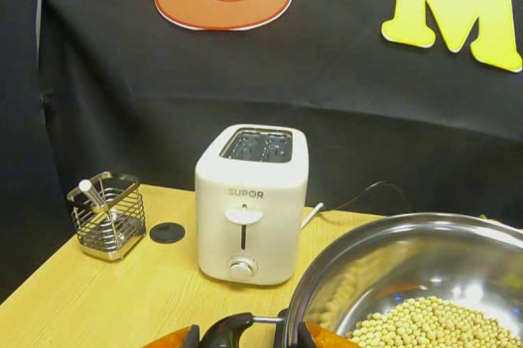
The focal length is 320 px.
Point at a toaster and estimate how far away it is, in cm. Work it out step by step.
Location: (252, 203)
Edge pixels: (196, 199), (304, 209)
Size in the image = √((304 − 196)² + (209 − 199)²) = 108 px
True size ≈ 11.5 cm
Distance from the camera = focal length × true size ÷ size in the image = 320 × 11.5 ÷ 108 = 34.1 cm
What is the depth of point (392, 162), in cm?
60.5
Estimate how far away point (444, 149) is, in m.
0.570
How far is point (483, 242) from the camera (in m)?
0.244
